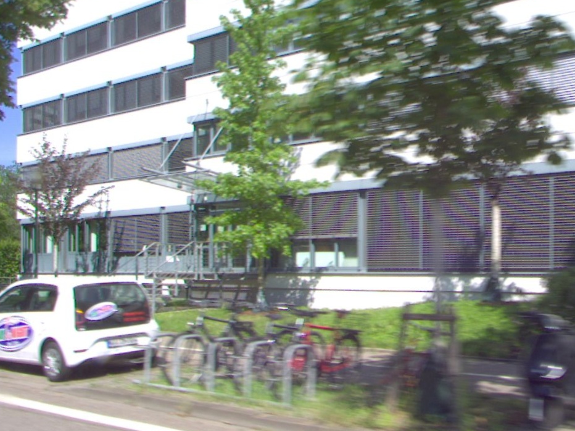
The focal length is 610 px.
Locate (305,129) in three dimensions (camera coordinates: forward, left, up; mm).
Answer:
(6818, -215, 897)

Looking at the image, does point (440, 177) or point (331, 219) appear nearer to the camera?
point (440, 177)

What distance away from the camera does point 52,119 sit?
3581 cm

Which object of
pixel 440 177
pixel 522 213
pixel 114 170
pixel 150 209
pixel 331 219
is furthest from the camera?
pixel 114 170

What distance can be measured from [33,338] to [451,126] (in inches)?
297

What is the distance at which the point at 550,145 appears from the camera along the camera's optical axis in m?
15.3

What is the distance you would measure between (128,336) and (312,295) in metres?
12.5

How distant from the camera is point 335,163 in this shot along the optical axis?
6.97 metres

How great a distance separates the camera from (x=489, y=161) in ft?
21.5

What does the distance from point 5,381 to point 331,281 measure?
11.8m

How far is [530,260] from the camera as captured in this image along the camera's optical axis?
15611 mm

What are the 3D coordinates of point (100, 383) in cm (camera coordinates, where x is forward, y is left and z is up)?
(854, 242, -217)

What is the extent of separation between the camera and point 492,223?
55.1ft

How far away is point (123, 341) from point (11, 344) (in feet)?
8.95

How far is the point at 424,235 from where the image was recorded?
18.2 meters

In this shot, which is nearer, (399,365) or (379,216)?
(399,365)

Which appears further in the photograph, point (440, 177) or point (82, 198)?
point (82, 198)

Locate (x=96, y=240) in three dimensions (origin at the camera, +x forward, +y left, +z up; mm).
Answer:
(32760, 9292, -1296)

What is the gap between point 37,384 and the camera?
9304 mm

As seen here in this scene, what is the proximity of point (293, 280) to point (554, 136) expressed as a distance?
10021 millimetres

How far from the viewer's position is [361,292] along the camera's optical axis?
19368 millimetres

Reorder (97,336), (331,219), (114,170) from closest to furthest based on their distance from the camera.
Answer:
(97,336)
(331,219)
(114,170)

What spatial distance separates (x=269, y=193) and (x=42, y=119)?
22355 millimetres
